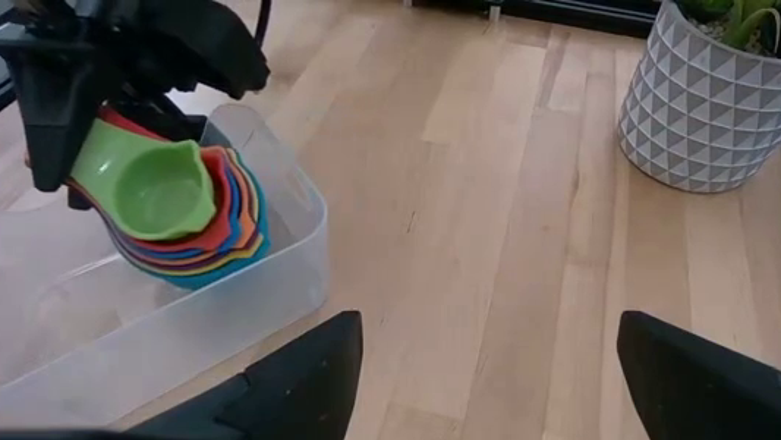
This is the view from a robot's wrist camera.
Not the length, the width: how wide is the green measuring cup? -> Approx. 7.7 cm.
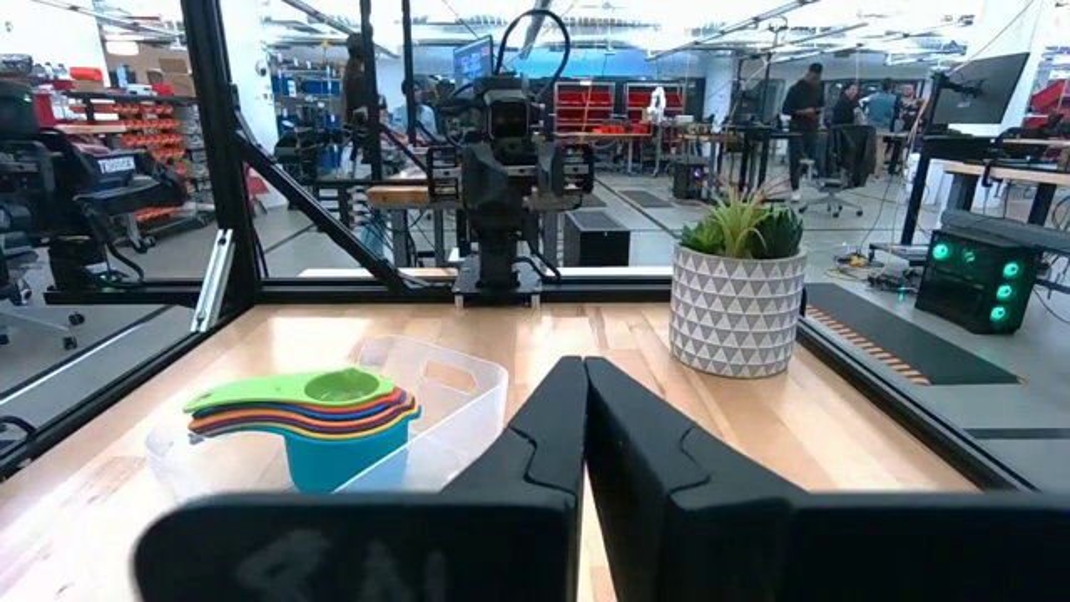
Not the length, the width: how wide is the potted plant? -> Approx. 12.3 cm.
